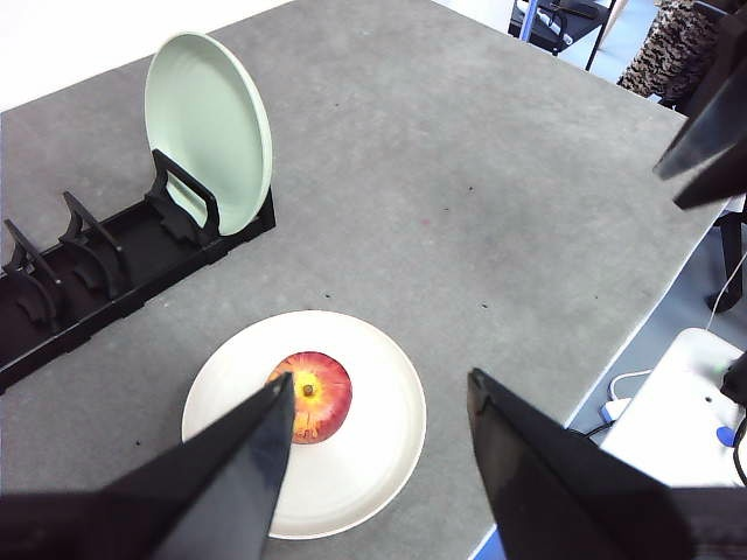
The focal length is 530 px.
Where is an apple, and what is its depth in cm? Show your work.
Location: (312, 394)
Opposite edges: (297, 352), (331, 434)
Size in pixels = sqrt((331 - 297)^2 + (434 - 352)^2) = 89 px
Physical size ≈ 7.6 cm
Depth = focal length * physical size / size in pixels = 530 * 7.6 / 89 = 45.3 cm
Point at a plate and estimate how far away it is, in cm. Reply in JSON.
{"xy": [374, 467], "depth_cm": 43.9}
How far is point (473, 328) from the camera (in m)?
0.539
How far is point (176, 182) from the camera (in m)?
0.598
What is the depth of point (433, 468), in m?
0.447
